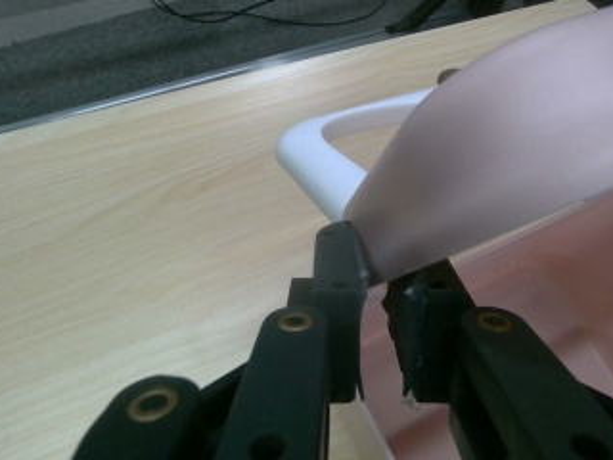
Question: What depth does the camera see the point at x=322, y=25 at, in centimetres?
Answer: 133 cm, roughly.

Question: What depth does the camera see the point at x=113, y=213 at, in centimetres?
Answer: 35 cm, roughly.

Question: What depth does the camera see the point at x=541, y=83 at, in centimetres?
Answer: 6 cm, roughly.

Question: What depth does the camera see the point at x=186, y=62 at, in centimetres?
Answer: 124 cm, roughly.

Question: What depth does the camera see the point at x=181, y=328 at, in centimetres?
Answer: 31 cm, roughly.

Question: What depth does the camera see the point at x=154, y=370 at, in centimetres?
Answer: 30 cm, roughly.

